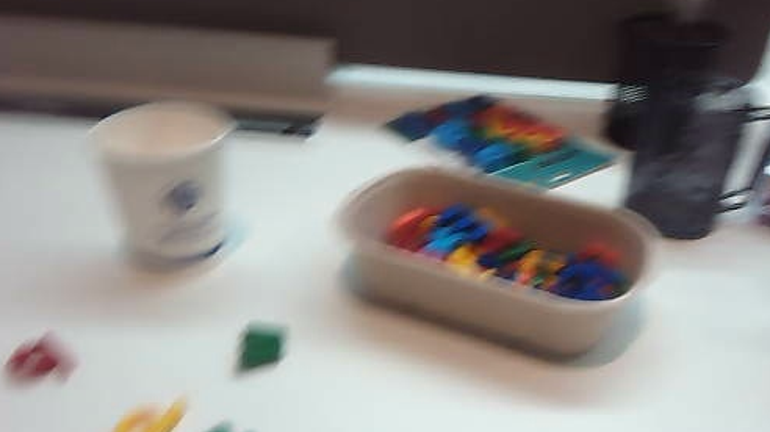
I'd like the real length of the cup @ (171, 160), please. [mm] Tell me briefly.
A ruler laid along the cup @ (171, 160) would read about 96 mm.
